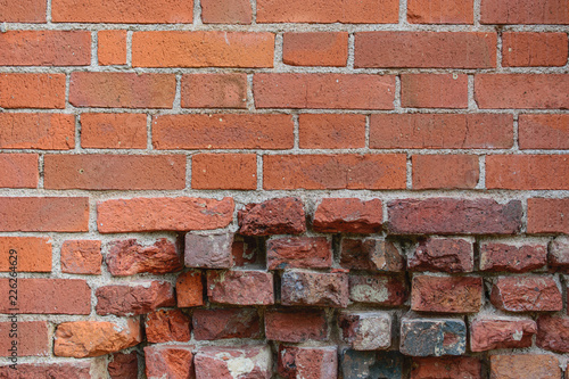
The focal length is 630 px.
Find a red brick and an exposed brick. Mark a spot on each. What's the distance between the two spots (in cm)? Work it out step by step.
Red brick: at (426, 49), depth ≈ 95.3 cm
Exposed brick: at (440, 131), depth ≈ 94.9 cm
Offset in the image plane ≈ 12.7 cm
Depth offset = 95.3 - 94.9 = 0.4 cm
Straight-line distance = √(offset in the image plane² + depth offset²) = √(12.7² + 0.4²) = 12.7 cm
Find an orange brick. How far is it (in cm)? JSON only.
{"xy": [334, 171], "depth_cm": 94.9}
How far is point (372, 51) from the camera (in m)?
0.95
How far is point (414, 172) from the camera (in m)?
0.95
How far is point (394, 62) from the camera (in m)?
0.95
